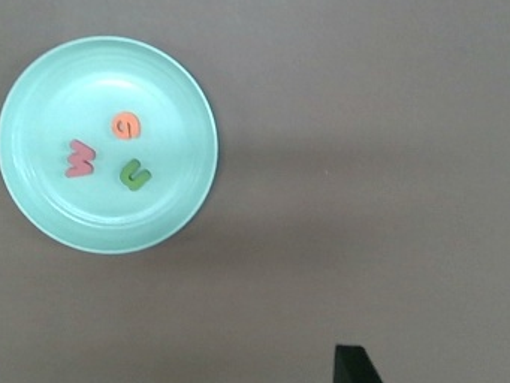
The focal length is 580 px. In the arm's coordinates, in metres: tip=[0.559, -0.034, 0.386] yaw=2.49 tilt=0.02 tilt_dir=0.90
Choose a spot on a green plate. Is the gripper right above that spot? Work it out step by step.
Green plate: at (168, 92)
Where the gripper would land: (191, 155)
Gap right in the picture ≈ -0.021 m
Gap up in the picture ≈ 0.058 m
Picture right, in the arm's axes = (cos(yaw), sin(yaw)) = (cos(2.49), sin(2.49)) = (-0.795, 0.606)
Picture up, in the arm's axes = (-sin(yaw), cos(yaw)) = (-0.606, -0.795)
Move = gap right × picture right + gap up × picture up = -0.021 × (-0.795, 0.606) + 0.058 × (-0.606, -0.795) = (-0.018, -0.059) m
New position = tip + move = (0.559, -0.034) + (-0.018, -0.059) = (0.541, -0.093) m
Length of the move = √((-0.018)² + (-0.059)²) = 0.062 m
Lined up (within 0.02 m)? 0.062 ≥ 0.02, so no
